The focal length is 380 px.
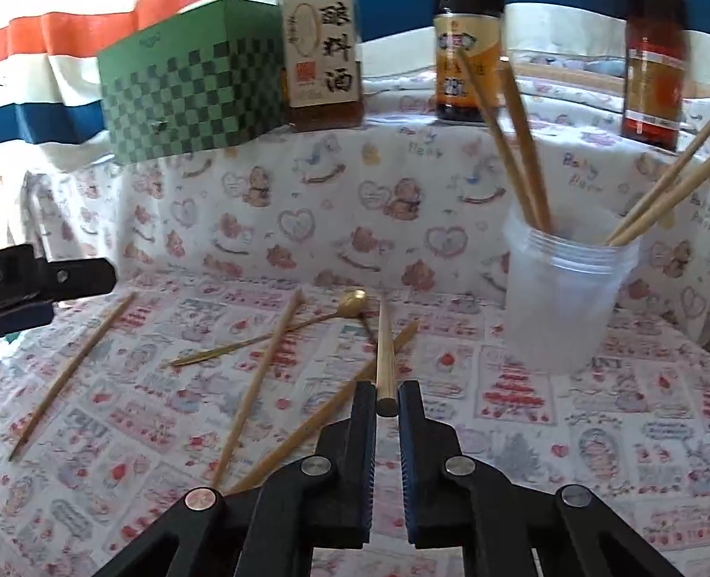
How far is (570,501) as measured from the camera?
0.190ft

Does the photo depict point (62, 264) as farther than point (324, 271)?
No

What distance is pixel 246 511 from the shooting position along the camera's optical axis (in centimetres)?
6.8

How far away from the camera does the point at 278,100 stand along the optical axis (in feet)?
1.111

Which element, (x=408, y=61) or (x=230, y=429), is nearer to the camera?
(x=230, y=429)

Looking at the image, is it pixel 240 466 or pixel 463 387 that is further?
pixel 463 387

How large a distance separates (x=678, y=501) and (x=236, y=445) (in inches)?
10.69

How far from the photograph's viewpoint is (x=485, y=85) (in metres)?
0.269

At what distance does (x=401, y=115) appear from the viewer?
342mm

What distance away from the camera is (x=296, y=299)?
13.80 inches

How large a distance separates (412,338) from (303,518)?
234 mm

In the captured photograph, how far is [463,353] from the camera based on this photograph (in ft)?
0.888

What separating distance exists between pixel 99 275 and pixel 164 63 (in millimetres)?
221

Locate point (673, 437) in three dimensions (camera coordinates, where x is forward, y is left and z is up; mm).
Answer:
(167, -208, -100)

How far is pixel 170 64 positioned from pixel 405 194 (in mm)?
243

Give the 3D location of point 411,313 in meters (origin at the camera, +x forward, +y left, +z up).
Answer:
(0.321, -0.048, -0.021)

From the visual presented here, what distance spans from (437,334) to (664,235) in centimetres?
22.8

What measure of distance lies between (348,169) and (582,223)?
19.7 cm

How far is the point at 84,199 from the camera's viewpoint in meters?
0.405

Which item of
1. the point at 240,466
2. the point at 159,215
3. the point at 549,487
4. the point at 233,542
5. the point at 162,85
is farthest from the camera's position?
the point at 159,215

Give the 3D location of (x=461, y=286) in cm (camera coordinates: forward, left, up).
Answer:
(33.6, -9.7, 0.2)

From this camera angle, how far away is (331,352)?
0.284 meters

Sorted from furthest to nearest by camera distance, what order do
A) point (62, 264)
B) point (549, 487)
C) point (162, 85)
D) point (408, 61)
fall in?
point (408, 61) > point (162, 85) > point (549, 487) > point (62, 264)
